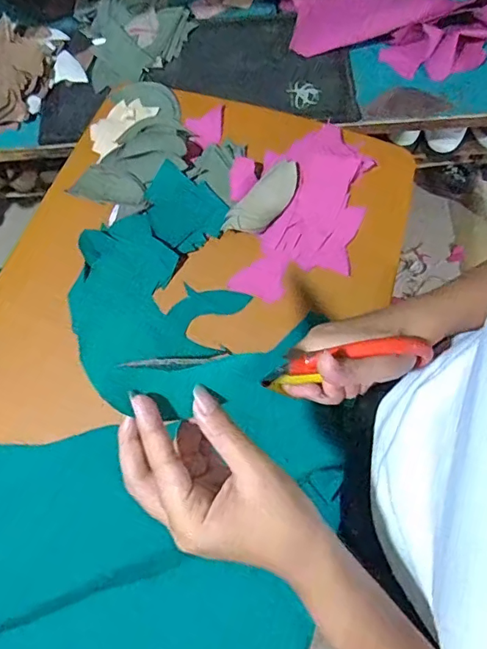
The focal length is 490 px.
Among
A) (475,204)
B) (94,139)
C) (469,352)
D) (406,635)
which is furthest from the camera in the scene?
(475,204)

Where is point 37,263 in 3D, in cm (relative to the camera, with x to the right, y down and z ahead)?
(-27.5, -8.8, 67.4)

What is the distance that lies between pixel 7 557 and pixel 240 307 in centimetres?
35.8

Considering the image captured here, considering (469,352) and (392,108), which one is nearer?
(469,352)

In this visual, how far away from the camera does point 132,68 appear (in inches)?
32.98

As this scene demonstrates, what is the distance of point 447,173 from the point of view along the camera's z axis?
4.573 feet

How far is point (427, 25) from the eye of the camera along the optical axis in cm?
75.1

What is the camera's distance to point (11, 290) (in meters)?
0.666

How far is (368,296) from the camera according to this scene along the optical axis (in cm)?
59.7

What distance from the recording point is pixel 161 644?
0.567 meters

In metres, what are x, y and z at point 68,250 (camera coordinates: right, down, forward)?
(-0.238, -0.106, 0.681)

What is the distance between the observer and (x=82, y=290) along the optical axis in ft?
2.016

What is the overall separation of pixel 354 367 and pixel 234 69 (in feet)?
2.381

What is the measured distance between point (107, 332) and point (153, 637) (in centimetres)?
32.0

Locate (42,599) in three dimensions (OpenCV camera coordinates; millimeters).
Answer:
(-201, 272, 567)

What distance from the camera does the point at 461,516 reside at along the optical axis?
24.4 centimetres

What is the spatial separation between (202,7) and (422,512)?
96.3 centimetres

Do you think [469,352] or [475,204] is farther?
[475,204]

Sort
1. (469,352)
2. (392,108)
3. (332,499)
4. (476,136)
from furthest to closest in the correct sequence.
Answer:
(476,136)
(392,108)
(332,499)
(469,352)

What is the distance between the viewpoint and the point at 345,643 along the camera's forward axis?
0.292 m

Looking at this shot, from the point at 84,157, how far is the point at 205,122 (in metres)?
0.184

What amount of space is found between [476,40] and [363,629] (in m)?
0.886

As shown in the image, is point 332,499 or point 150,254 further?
point 150,254
